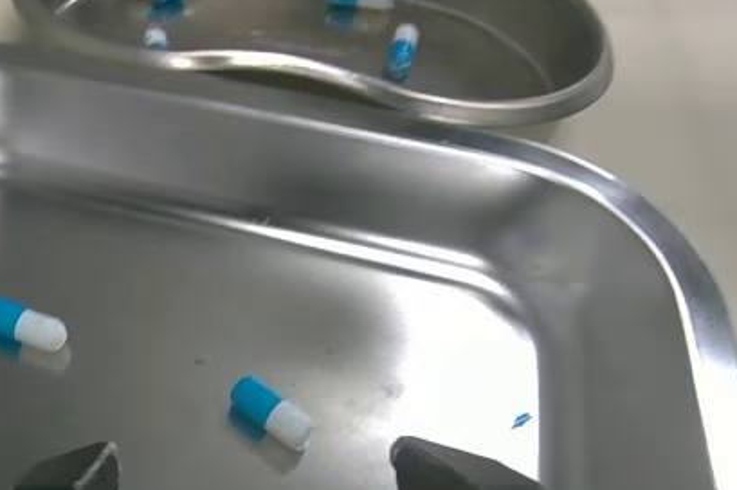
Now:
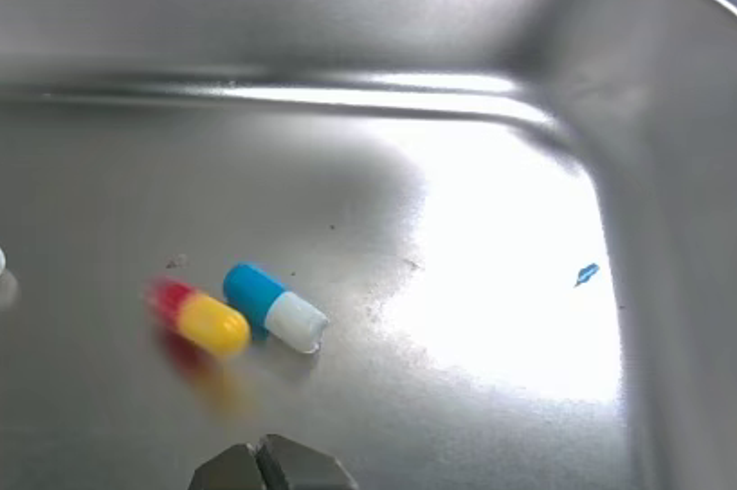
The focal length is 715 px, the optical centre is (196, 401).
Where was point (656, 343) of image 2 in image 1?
[563, 482]
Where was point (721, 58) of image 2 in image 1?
[636, 275]
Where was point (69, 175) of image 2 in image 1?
[125, 275]
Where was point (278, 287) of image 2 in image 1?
[277, 397]
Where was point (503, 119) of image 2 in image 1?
[473, 288]
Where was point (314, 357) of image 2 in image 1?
[301, 454]
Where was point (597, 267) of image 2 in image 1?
[529, 416]
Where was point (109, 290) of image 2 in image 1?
[146, 374]
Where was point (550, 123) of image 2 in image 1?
[508, 296]
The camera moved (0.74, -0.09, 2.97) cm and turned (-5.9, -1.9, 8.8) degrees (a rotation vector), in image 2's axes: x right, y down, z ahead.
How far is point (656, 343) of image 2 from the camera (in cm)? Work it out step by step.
Same point in image 1: (563, 482)
Lens distortion: small
Without the rotation = (563, 482) rotated by (5.9, 1.9, -8.8) degrees = (595, 349)
Disparity in x = 595 − 656 = -61 px
Pixels from centre = 595 − 196 = 399 px
Depth = (focal length × move right − pixels from centre × move ahead) ÷ disparity = (715 × 0.74 − 399 × 2.97) ÷ (-61) = (529.1 − 1185.03) ÷ (-61) = -655.93 ÷ (-61) = 10.8 cm
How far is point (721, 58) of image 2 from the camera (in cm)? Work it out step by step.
Same point in image 1: (636, 275)
Lens distortion: too large to triangulate
Depth ≈ 11.3 cm
